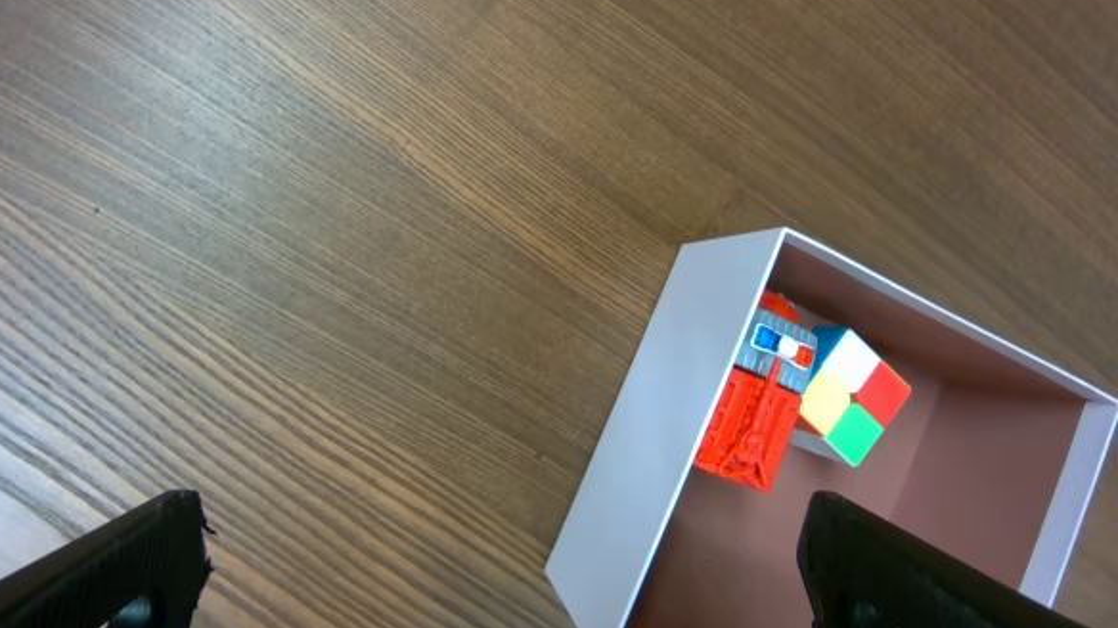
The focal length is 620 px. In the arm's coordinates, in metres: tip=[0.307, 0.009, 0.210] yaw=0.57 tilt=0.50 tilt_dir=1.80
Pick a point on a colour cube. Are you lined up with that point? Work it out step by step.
Colour cube: pixel (856, 393)
Spot straight below the gripper: (424, 374)
Offset right in the picture ≈ 0.208 m
Offset up in the picture ≈ -0.006 m
Picture right, in the arm's axes = (cos(yaw), sin(yaw)) = (cos(0.57), sin(0.57)) = (0.842, 0.540)
Picture up, in the arm's axes = (-sin(yaw), cos(yaw)) = (-0.540, 0.842)
Move = offset right × picture right + offset up × picture up = 0.208 × (0.842, 0.540) + (-0.006) × (-0.540, 0.842) = (0.178, 0.107) m
Target = tip + move = (0.307, 0.009) + (0.178, 0.107) = (0.485, 0.116) m
Distance to move = √(0.178² + 0.107²) = 0.208 m
Lined up (within 0.02 m)? 0.208 ≥ 0.02, so no
